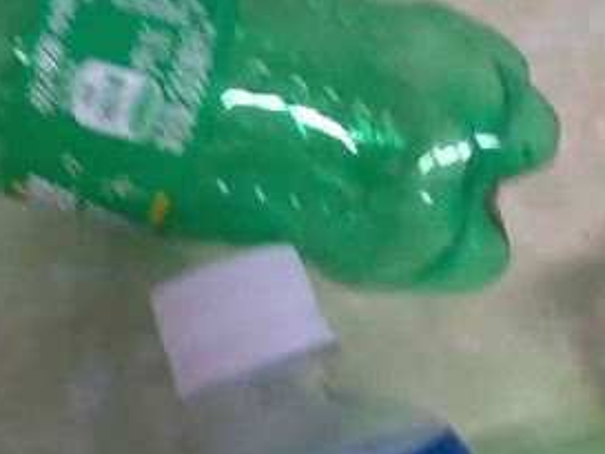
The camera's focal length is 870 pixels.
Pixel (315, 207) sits 16.3 cm from the camera.
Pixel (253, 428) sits 15.1 cm from the camera.
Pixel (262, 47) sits 15.1 cm from the camera.
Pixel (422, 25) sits 16.8 cm from the camera.
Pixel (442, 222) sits 16.8 cm from the camera.
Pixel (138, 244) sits 19.6 cm from the camera.
